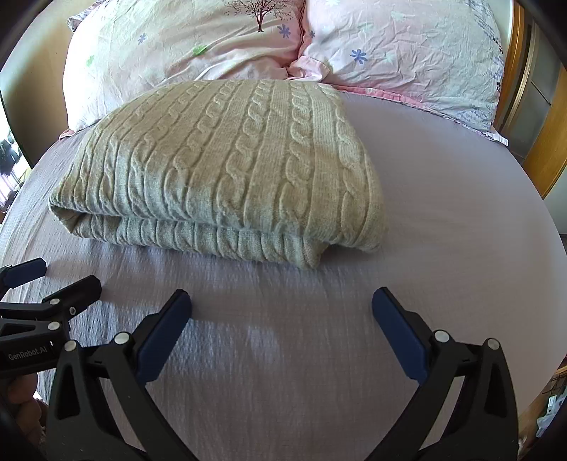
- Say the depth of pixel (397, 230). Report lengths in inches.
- Close to 5.7 inches.
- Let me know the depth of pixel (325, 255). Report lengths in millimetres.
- Looks like 133 millimetres.
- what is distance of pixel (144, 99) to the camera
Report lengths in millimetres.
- 131 millimetres from the camera.
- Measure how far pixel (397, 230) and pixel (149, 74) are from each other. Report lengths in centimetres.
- The distance is about 40.6 centimetres.
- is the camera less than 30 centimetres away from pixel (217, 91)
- yep
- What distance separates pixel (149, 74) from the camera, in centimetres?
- About 23.3 centimetres from the camera.
